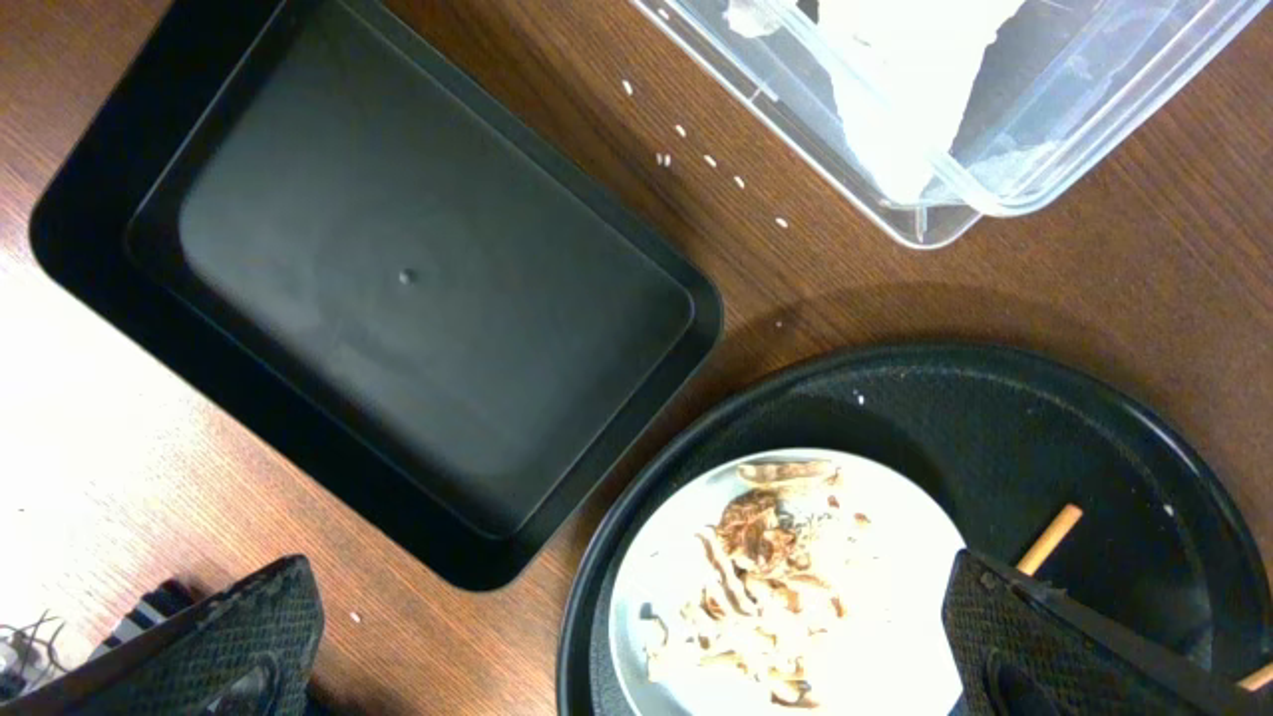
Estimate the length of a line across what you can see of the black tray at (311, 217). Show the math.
Real size ~ 28.0 cm
Opposite edges: (128, 73), (622, 453)
Size in the image = sqrt((622 - 128)**2 + (453 - 73)**2) = 623 px
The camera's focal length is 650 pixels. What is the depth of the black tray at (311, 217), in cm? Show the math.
Depth = focal length * real size / size in the image = 650 * 28.0 / 623 = 29.2 cm
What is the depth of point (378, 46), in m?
0.310
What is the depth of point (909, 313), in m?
0.325
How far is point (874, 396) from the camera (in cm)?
32.7
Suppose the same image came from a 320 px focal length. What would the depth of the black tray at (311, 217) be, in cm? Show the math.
Depth = focal length * real size / size in the image = 320 * 28.0 / 623 = 14.4 cm
